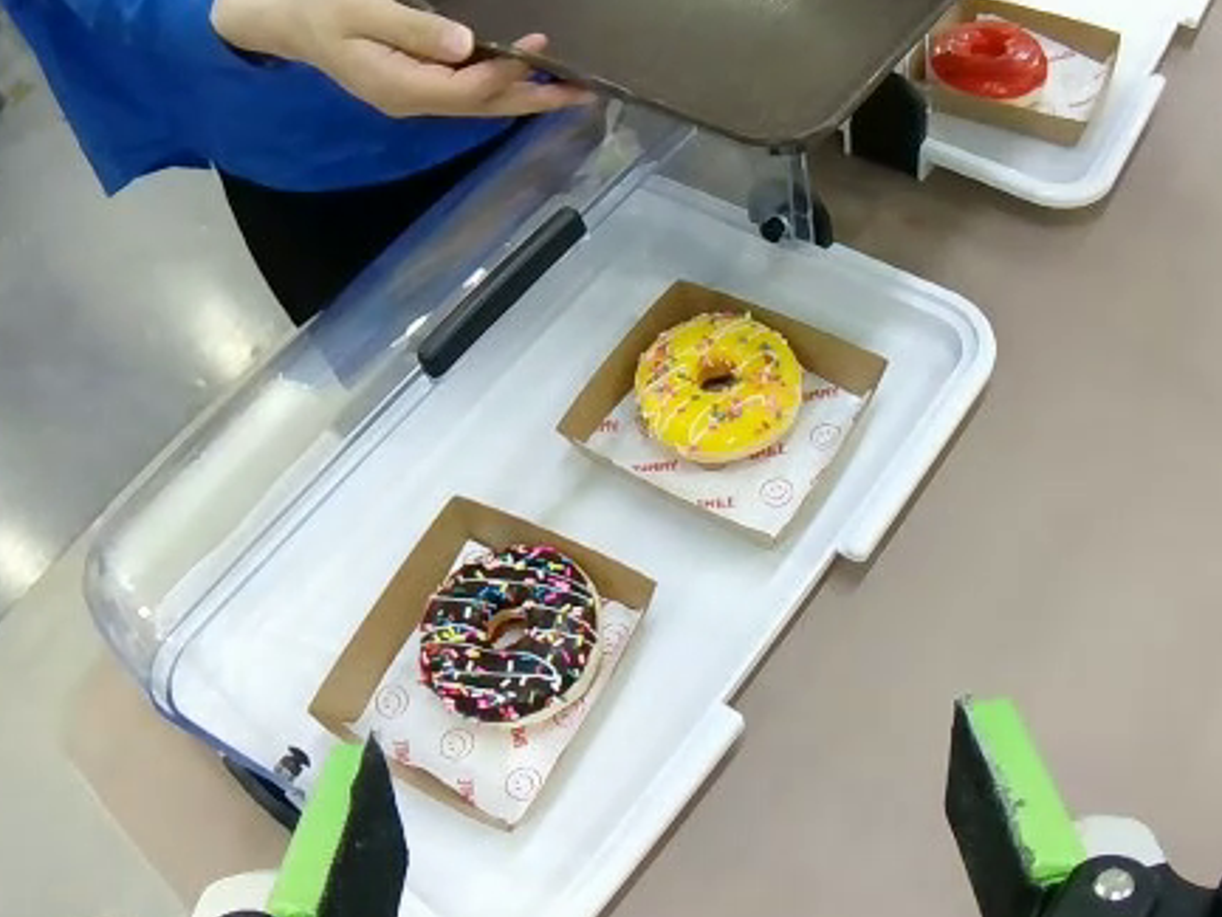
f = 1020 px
From this view, does the yellow donut at (721,382) appear wider than 5 cm?
[a] No
[b] Yes
=> b
For the chocolate donut at (531,588) to reach the yellow donut at (721,382), which vertical direction in the image does it need to move?
[a] down
[b] up
=> b
If the yellow donut at (721,382) marks the destination, how far should the red donut at (983,57) travel left/right, up/down and forward/back as the camera sees it?
[a] left 20.7 cm, down 24.6 cm and back 11.0 cm
[b] right 20.7 cm, up 24.6 cm and back 11.0 cm
[c] right 20.7 cm, down 24.6 cm and back 11.0 cm
[d] left 20.7 cm, up 24.6 cm and back 11.0 cm
=> a
is the red donut at (983,57) left or right of the chocolate donut at (531,588) in this picture?
[a] left
[b] right
=> b
